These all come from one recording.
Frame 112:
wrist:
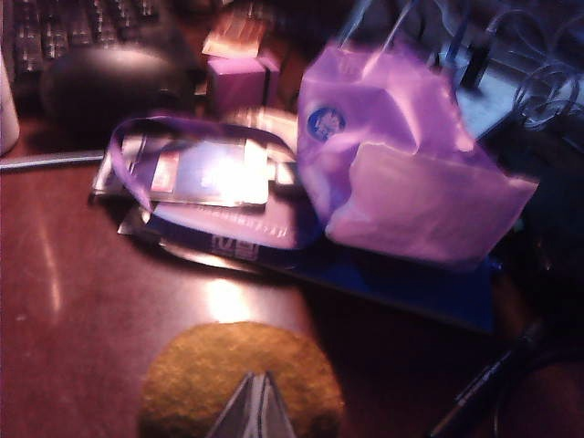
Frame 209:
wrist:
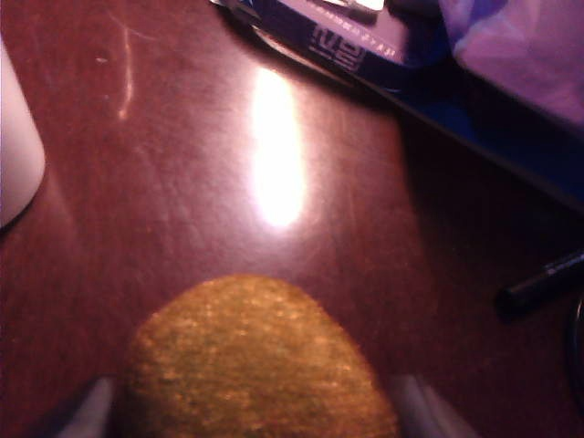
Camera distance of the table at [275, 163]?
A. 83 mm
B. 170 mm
B. 170 mm
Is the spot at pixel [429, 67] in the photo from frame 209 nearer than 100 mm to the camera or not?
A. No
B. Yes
A. No
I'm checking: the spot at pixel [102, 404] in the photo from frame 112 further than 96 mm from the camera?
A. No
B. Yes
B. Yes
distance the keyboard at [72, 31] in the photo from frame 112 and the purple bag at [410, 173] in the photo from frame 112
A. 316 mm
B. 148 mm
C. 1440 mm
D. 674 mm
A. 316 mm
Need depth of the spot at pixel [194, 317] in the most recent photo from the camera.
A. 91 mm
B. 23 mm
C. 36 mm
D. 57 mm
A. 91 mm
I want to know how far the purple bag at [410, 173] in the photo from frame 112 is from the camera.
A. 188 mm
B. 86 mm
A. 188 mm
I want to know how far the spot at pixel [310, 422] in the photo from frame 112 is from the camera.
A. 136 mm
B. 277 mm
A. 136 mm
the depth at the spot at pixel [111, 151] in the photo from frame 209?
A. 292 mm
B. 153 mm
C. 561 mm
B. 153 mm
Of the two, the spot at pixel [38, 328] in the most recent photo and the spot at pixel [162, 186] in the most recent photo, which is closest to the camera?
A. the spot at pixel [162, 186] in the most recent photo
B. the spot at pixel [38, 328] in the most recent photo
B. the spot at pixel [38, 328] in the most recent photo
